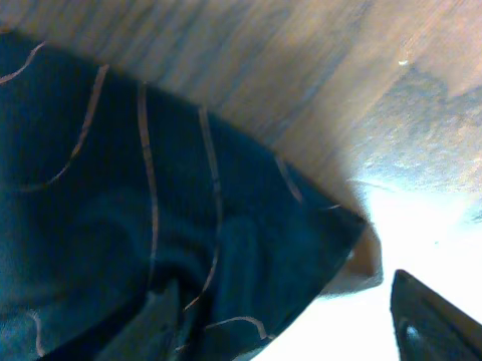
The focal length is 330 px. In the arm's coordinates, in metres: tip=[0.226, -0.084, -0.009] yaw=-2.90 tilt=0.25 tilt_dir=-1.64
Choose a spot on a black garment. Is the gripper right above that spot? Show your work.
Black garment: at (63, 230)
Where the gripper would land: (281, 290)
Error right in the picture: about -0.061 m
Error up in the picture: about 0.021 m
Picture right, in the arm's axes = (cos(yaw), sin(yaw)) = (cos(-2.90), sin(-2.90)) = (-0.971, -0.239)
Picture up, in the arm's axes = (-sin(yaw), cos(yaw)) = (0.239, -0.971)
Move = error right * picture right + error up * picture up = -0.061 * (-0.971, -0.239) + 0.021 * (0.239, -0.971) = (0.064, -0.006) m
Target = tip + move = (0.226, -0.084) + (0.064, -0.006) = (0.290, -0.090) m
Length of the move = sqrt(0.064^2 + (-0.006)^2) = 0.064 m
Lined up (within 0.02 m)? 0.064 >= 0.02, so no
